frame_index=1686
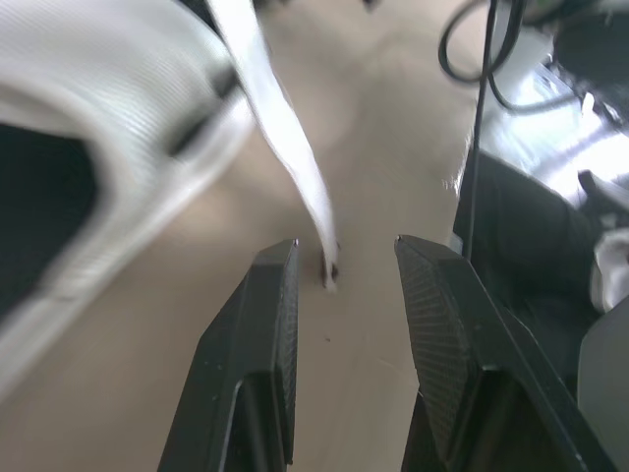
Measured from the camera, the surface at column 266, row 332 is 0.064 m away.
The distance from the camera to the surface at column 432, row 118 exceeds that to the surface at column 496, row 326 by 0.231 m.
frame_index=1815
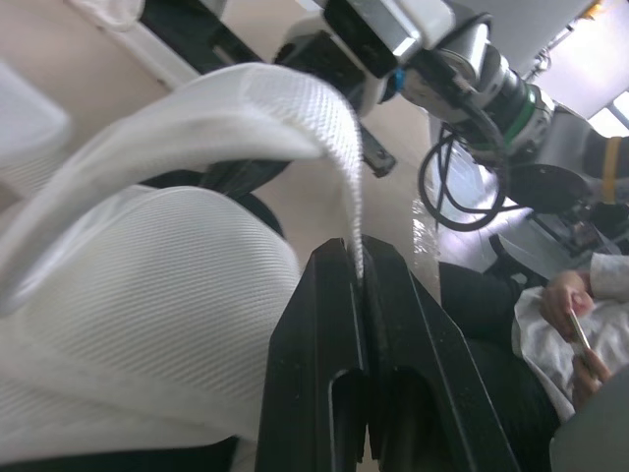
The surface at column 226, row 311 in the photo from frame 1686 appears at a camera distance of 0.069 m.
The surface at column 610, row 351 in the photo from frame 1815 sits 0.821 m from the camera.
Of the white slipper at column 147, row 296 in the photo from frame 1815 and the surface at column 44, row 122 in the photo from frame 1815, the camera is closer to the white slipper at column 147, row 296 in the photo from frame 1815.
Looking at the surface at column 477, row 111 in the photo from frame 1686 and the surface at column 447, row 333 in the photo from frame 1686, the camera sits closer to the surface at column 447, row 333 in the photo from frame 1686.
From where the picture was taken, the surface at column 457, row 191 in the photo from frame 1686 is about 0.254 m away.
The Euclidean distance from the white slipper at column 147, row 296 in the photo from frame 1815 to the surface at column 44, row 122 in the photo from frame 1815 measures 0.159 m.
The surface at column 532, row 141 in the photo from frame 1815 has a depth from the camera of 0.286 m.
